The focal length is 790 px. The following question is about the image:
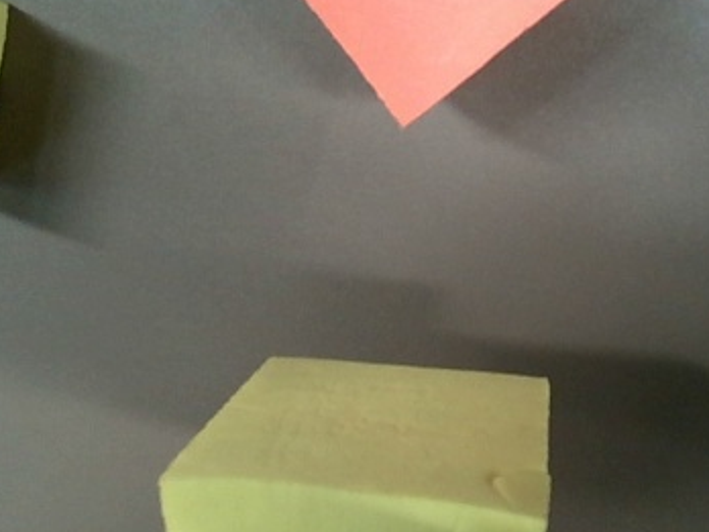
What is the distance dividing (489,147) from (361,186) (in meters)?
0.040

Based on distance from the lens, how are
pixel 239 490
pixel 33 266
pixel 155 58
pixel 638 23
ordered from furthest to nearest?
pixel 33 266, pixel 155 58, pixel 638 23, pixel 239 490

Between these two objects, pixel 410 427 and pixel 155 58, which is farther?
pixel 155 58

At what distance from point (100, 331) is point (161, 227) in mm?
45

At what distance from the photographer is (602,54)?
0.214m

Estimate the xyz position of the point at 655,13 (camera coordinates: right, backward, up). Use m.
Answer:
(0.081, -0.209, 0.068)

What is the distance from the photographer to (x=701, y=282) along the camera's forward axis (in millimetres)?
227

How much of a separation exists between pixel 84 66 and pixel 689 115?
178 millimetres

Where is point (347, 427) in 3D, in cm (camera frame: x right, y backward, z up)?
(-0.1, -14.1, -2.9)

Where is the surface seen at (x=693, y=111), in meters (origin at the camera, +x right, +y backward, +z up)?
(0.094, -0.213, 0.043)

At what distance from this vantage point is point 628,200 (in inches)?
8.83

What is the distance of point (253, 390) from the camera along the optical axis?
0.159m

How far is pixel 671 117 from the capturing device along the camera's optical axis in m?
0.215

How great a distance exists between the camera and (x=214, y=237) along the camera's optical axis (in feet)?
0.835

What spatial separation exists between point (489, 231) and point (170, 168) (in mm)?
100

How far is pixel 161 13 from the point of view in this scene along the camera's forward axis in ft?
0.777

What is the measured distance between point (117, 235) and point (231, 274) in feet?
0.129

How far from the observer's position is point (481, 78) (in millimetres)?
223

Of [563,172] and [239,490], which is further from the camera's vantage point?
[563,172]

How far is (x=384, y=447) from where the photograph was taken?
0.134 meters

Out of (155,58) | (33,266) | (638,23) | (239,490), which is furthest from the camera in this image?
(33,266)

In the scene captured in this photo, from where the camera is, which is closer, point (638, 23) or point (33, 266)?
point (638, 23)

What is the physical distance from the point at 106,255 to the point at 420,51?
0.463 ft
